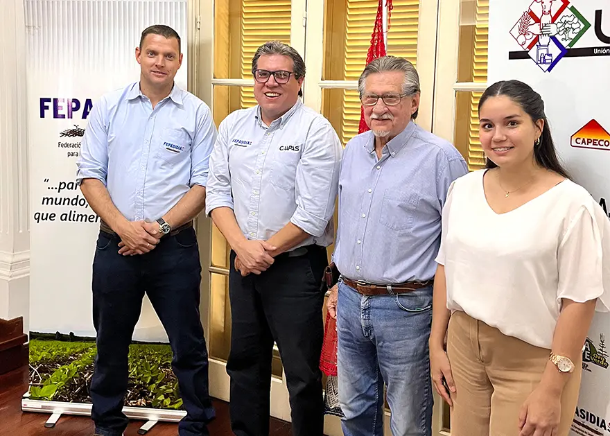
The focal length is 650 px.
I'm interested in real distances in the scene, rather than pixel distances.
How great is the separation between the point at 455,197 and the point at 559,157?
0.31 meters

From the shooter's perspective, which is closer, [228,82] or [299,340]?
[299,340]

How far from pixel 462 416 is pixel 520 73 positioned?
100 centimetres

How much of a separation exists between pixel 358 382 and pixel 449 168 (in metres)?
0.78

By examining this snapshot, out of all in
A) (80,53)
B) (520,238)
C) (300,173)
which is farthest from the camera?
(80,53)

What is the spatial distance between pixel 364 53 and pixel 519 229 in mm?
1379

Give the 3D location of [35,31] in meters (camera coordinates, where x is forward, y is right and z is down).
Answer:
(2.97, -1.22, -0.85)

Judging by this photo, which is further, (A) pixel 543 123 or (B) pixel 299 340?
(B) pixel 299 340

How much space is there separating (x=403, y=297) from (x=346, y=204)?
14.2 inches

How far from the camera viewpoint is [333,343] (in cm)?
247

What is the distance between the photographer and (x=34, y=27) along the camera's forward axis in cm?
296

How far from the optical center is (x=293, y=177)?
2.42m

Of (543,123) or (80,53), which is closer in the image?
(543,123)

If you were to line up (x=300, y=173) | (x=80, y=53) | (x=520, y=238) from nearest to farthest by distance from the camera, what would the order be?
(x=520, y=238) < (x=300, y=173) < (x=80, y=53)

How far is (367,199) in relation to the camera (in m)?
2.10

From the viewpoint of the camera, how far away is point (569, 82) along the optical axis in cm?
180

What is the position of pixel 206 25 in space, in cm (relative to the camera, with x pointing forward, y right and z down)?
(322, -48, -95)

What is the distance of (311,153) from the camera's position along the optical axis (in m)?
2.38

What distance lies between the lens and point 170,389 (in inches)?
123

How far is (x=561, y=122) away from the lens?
183 cm

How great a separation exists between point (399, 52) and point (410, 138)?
0.69 meters

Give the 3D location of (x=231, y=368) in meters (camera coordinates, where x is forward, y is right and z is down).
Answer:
(2.61, -0.29, 0.60)

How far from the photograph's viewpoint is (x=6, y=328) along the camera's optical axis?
3.68 meters
